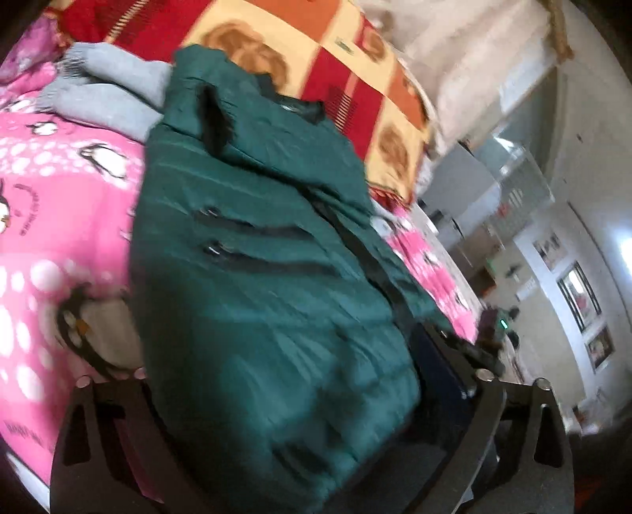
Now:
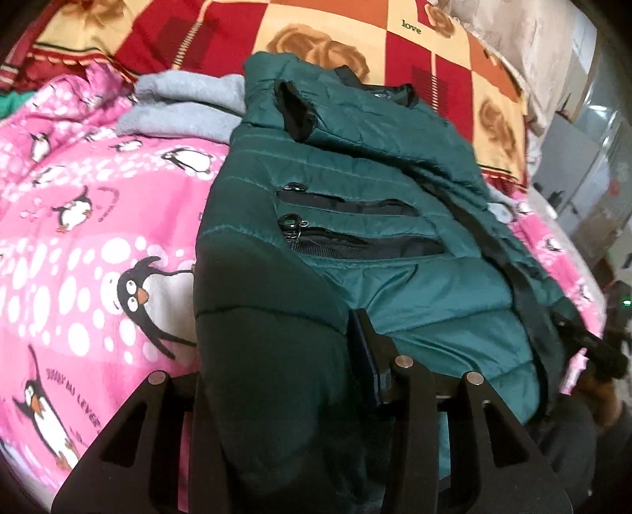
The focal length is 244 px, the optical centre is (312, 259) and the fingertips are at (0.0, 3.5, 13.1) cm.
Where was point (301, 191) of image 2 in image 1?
[216, 215]
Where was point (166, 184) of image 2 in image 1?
[86, 192]
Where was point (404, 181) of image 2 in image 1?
[301, 203]
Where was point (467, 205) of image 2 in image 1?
[352, 225]
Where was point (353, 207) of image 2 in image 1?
[259, 232]
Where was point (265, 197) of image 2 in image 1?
[185, 221]
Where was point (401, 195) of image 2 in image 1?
[299, 220]
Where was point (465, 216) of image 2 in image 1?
[351, 240]
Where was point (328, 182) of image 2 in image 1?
[237, 205]
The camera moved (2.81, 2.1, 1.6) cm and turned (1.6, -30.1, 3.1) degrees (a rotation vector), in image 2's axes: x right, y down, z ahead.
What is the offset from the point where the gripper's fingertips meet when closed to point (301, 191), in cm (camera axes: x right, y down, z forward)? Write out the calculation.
Match in image 1: (216, 215)
Lens distortion: too large to triangulate
Depth ≈ 15.9 cm
Right of the camera = (x - centre x) · depth / focal length = (301 - 312) · 15.9 / 244 = -0.7 cm
Down from the camera = (y - centre y) · depth / focal length = (191 - 259) · 15.9 / 244 = -4.4 cm
From the fingertips = (right, down, depth) - fingertips = (-0.7, -4.4, 15.9) - (0.0, 3.5, 13.1) = (-0.7, -7.9, 2.8) cm
Between the fingers? no
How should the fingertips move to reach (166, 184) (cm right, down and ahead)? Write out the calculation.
Match in image 1: (86, 192)
Lens distortion: too large to triangulate
Depth ≈ 15.0 cm
Right of the camera ≈ -10.8 cm
Down from the camera ≈ -5.6 cm
From the fingertips = (right, down, depth) - fingertips = (-10.8, -5.6, 15.0) - (0.0, 3.5, 13.1) = (-10.8, -9.1, 1.9) cm
Between the fingers? no
